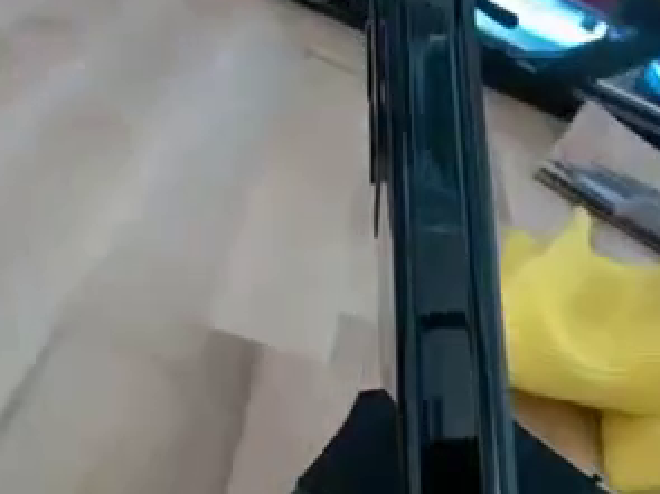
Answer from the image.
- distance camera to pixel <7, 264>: 22.5 centimetres.
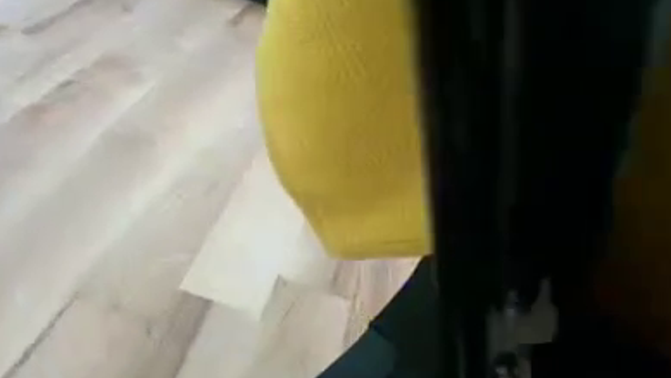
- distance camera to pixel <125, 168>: 35.6 centimetres.
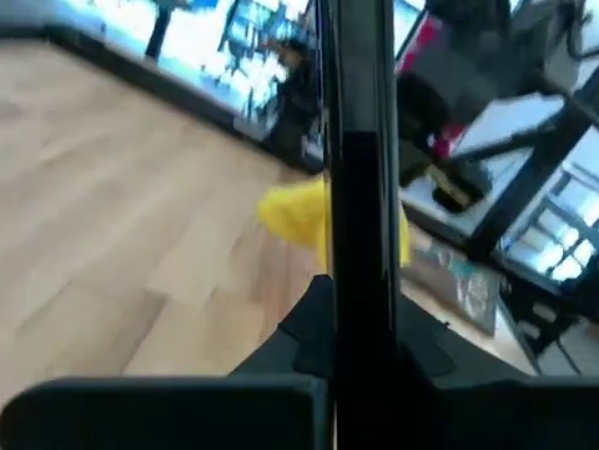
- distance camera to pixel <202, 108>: 64.4 centimetres.
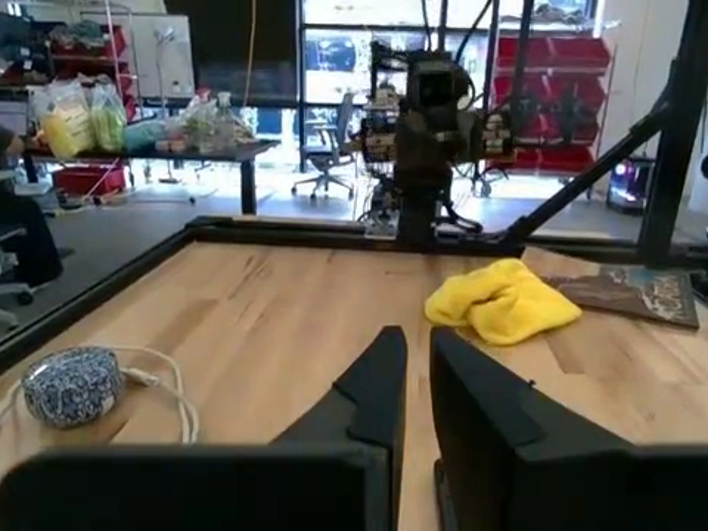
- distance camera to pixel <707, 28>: 59.4 centimetres.
